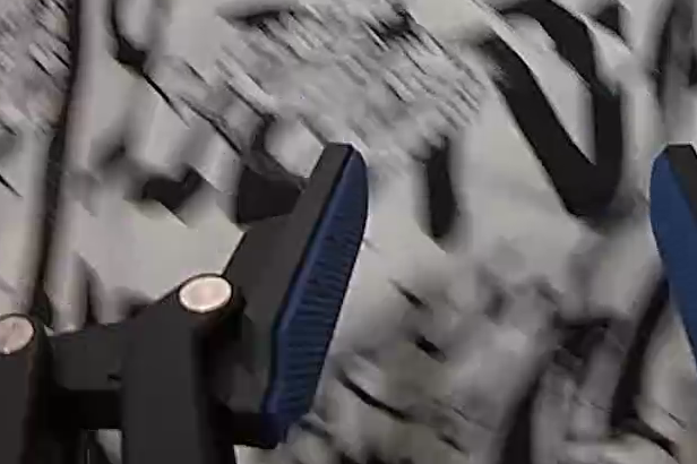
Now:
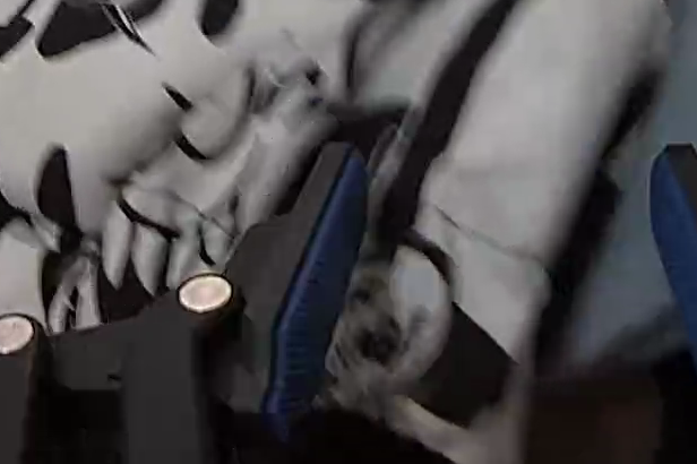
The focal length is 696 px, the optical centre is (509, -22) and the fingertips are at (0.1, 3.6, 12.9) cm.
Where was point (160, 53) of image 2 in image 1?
[379, 247]
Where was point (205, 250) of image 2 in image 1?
[442, 431]
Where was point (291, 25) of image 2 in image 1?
[515, 237]
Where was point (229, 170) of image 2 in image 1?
[465, 367]
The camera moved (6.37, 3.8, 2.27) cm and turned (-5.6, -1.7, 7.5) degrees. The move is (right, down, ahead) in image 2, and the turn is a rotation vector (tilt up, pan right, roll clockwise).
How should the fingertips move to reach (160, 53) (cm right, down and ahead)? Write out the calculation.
Match in image 1: (379, 247)
Lens distortion: too large to triangulate
Depth: about 14.9 cm
Right of the camera: about -8.3 cm
Down from the camera: about 1.8 cm
From the fingertips = (right, down, depth) - fingertips = (-8.3, 1.8, 14.9) - (0.1, 3.6, 12.9) = (-8.4, -1.8, 2.0) cm
Between the fingers? no
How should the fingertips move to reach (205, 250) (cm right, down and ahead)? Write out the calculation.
Match in image 1: (442, 431)
Lens distortion: too large to triangulate
Depth: about 12.7 cm
Right of the camera: about -6.3 cm
Down from the camera: about 5.7 cm
From the fingertips = (right, down, depth) - fingertips = (-6.3, 5.7, 12.7) - (0.1, 3.6, 12.9) = (-6.4, 2.1, -0.2) cm
Between the fingers? no
